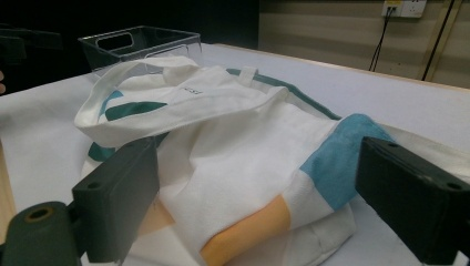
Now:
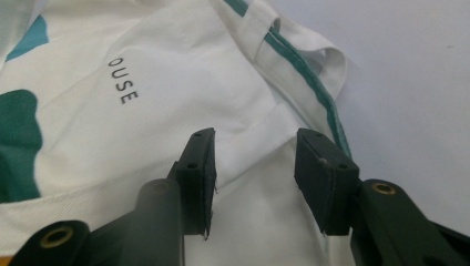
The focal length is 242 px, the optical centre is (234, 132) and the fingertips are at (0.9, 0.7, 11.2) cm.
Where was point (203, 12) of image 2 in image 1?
[220, 72]
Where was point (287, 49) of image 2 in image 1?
[266, 78]
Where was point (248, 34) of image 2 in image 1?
[244, 79]
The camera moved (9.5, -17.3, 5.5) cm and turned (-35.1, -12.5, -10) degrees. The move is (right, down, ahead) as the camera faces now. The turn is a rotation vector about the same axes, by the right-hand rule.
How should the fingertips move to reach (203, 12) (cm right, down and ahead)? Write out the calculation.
Same point in image 1: (220, 72)
Lens distortion: small
With the camera's turn undone = (220, 72) rotated by (35.1, 12.5, 10) degrees = (315, -147)
Disparity in y = -147 − 12 = -159 px
Pixels from centre = -147 − 132 = -279 px
Depth = (focal length × move down − pixels from centre × move ahead) / disparity = (242 × (-17.3) − (-279) × 5.5) / (-159) = (-4186.6 − (-1534.5)) / (-159) = -2652.1 / (-159) = 16.7 cm
Right of the camera = (x − centre x) × depth / focal length = (203 − 234) × 16.7 / 242 = -2.1 cm
Down from the camera = (y − centre y) × depth / focal length = (12 − 132) × 16.7 / 242 = -8.3 cm
Offset = (right, down, depth) − fingertips = (-2.1, -8.3, 16.7) − (0.9, 0.7, 11.2) = (-3.0, -9.0, 5.5) cm
If I closed now, would that point be between the fingertips? no
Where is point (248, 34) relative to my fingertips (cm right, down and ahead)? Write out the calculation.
Same point in image 1: (244, 79)
Lens distortion: small
With the camera's turn undone = (244, 79) rotated by (35.1, 12.5, 10) degrees = (349, -130)
Disparity in y = -130 − 34 = -164 px
Pixels from centre = -130 − 132 = -262 px
Depth = (focal length × move down − pixels from centre × move ahead) / disparity = (242 × (-17.3) − (-262) × 5.5) / (-164) = (-4186.6 − (-1441)) / (-164) = -2745.6 / (-164) = 16.7 cm
Right of the camera = (x − centre x) × depth / focal length = (248 − 234) × 16.7 / 242 = 1.0 cm
Down from the camera = (y − centre y) × depth / focal length = (34 − 132) × 16.7 / 242 = -6.8 cm
Offset = (right, down, depth) − fingertips = (1.0, -6.8, 16.7) − (0.9, 0.7, 11.2) = (0.1, -7.5, 5.5) cm
If I closed now, would that point be between the fingertips? no
